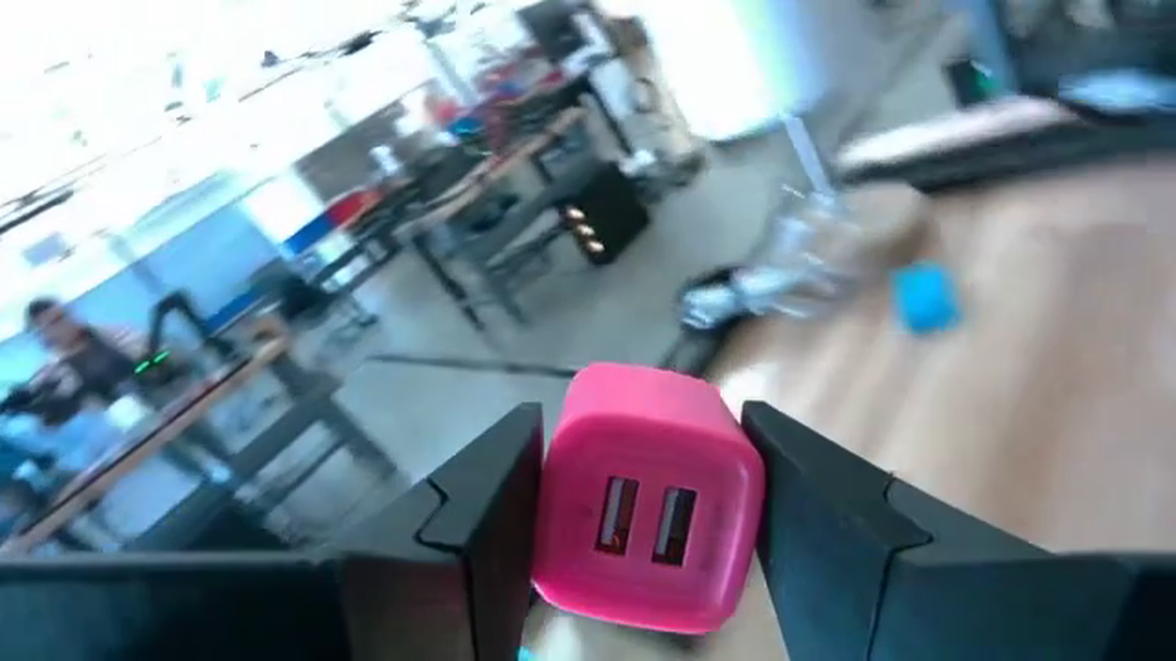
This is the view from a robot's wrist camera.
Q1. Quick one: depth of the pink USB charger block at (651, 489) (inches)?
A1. 3.5 in

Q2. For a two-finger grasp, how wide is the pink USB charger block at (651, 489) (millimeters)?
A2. 33 mm

